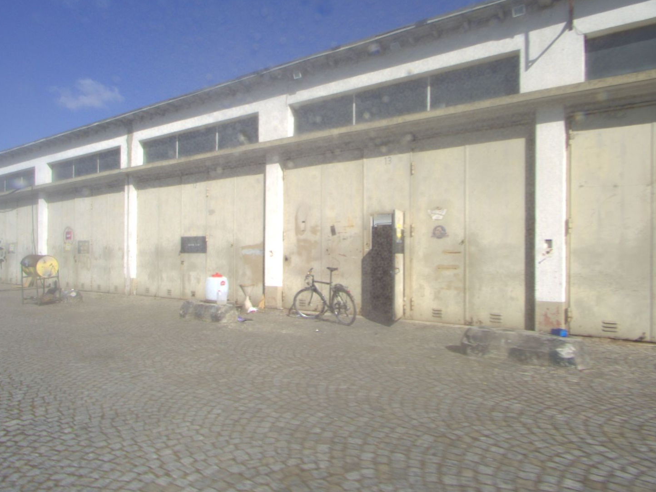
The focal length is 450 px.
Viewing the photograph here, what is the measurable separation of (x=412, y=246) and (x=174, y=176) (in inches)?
304

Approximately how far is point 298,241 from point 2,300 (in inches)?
362

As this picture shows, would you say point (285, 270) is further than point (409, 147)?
Yes

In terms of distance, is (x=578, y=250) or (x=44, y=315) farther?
(x=44, y=315)

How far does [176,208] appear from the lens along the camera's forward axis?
1310cm

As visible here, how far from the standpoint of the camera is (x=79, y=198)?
16039 mm

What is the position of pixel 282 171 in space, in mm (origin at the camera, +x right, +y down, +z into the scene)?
(-1133, -1757, 10937)

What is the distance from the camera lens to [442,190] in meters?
8.89

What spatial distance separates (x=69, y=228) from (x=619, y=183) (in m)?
17.1

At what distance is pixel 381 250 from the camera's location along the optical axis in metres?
15.8

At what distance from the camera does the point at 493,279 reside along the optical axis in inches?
330

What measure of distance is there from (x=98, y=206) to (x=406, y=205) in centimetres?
1147

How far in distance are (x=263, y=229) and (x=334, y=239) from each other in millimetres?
2131

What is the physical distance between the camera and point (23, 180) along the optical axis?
18546mm

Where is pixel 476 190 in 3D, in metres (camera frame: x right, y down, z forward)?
(2.76, -1.00, 8.56)

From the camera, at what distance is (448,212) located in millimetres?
8810

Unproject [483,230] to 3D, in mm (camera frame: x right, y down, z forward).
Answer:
(2856, -273, 8492)

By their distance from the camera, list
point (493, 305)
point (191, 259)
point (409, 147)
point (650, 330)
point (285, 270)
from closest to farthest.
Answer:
point (650, 330)
point (493, 305)
point (409, 147)
point (285, 270)
point (191, 259)

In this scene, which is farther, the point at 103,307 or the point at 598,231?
the point at 103,307

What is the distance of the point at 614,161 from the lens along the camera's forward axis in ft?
24.5

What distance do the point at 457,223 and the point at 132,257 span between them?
33.7 feet

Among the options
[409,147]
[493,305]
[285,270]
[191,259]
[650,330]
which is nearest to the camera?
[650,330]

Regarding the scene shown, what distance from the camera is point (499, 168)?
27.5 ft
